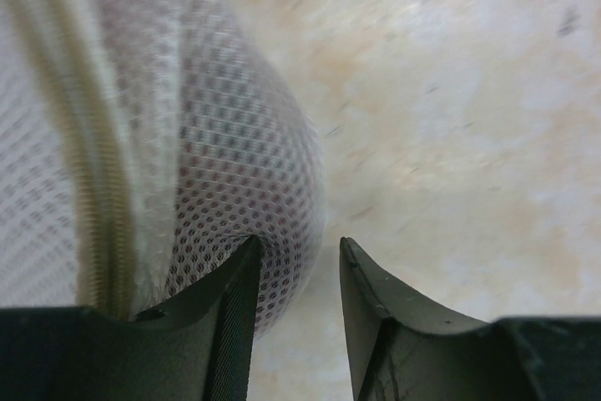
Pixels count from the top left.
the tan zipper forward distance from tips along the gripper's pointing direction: 8.2 cm
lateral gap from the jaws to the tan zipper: Left by 11.1 cm
